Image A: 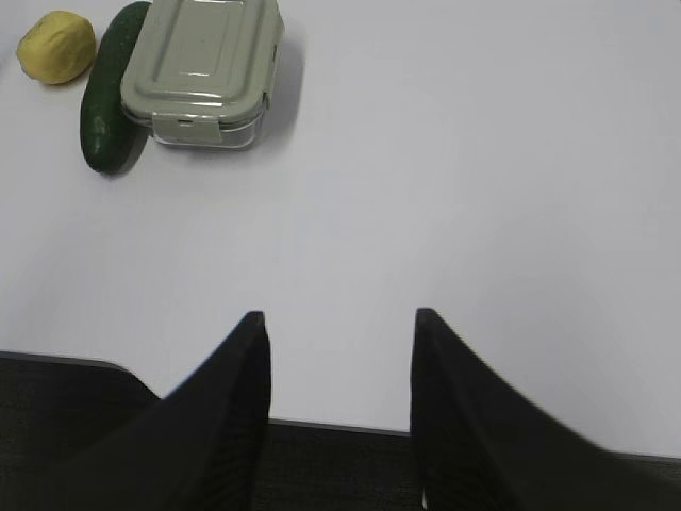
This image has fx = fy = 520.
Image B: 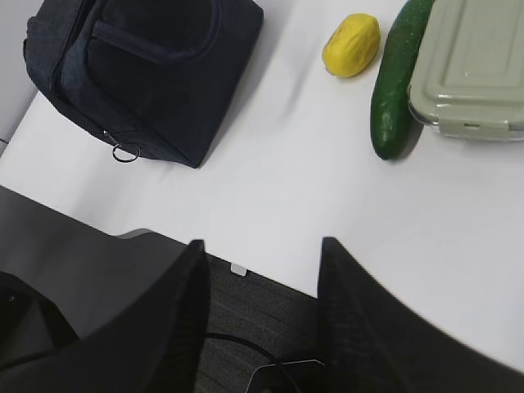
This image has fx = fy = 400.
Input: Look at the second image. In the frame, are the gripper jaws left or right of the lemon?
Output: left
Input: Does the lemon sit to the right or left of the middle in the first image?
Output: left
